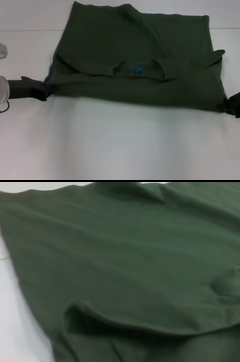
Which would the camera see as farther away: the shirt located at column 137, row 262 or the spot at column 18, row 191?
A) the shirt located at column 137, row 262
B) the spot at column 18, row 191
Answer: B)
Which would the camera see as farther away: the spot at column 26, row 280 or the spot at column 77, row 228?
A) the spot at column 26, row 280
B) the spot at column 77, row 228
Answer: B)
Which would the camera see as farther away: the spot at column 197, row 186 or the spot at column 112, row 340?
A) the spot at column 112, row 340
B) the spot at column 197, row 186
Answer: B)
Which would the camera see as farther away: the spot at column 121, row 352 or the spot at column 192, row 245?
A) the spot at column 121, row 352
B) the spot at column 192, row 245
Answer: B)
Let me check the distance from the spot at column 77, row 228 to the shirt located at column 137, row 262.
A) 0.056 meters
B) 0.303 meters
C) 0.173 meters
D) 0.099 meters
Answer: D)
